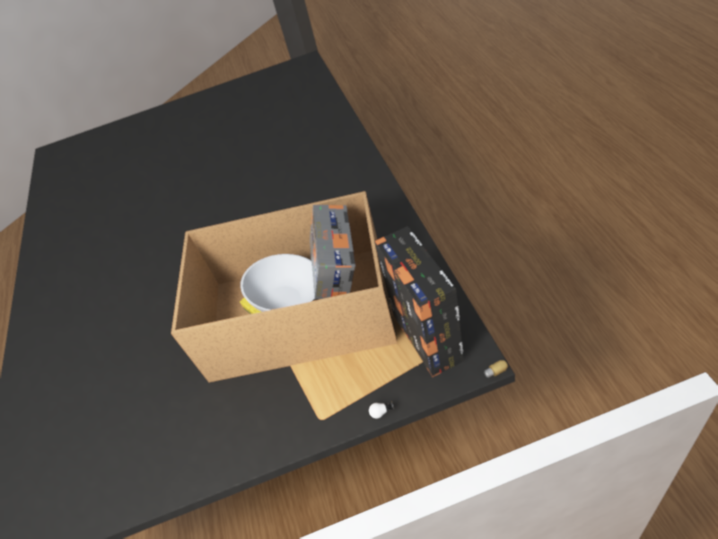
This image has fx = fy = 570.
what depth is the spot at (179, 242) at
No need to be exact.
Answer: About 1417mm.
So how far away from us is the bulb near (380, 409) in this picture? No need to be exact.
Answer: About 985mm.
Which is more close to camera, the spot at (421, 278) or the spot at (280, 340)?
Answer: The spot at (421, 278).
Find the depth of the plug near (495, 368). No need to be exact.
Answer: About 997mm.
Work out how far the box near (331, 251) is from the spot at (580, 107). No need to be exact.
Answer: About 2050mm.
Give the 3D distance separating the spot at (179, 242) and the plug near (495, 368). No need to be exact.
Answer: About 845mm.
